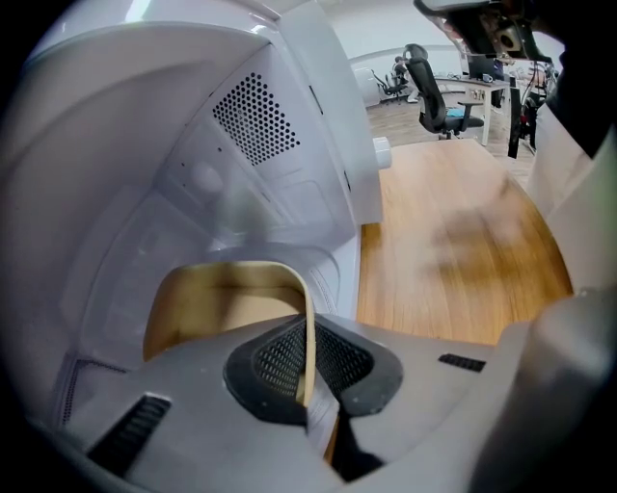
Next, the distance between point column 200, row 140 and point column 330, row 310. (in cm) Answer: 20.4 cm.
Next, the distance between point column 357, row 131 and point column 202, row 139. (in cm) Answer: 14.2 cm.
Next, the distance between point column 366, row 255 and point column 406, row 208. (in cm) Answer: 10.6 cm.
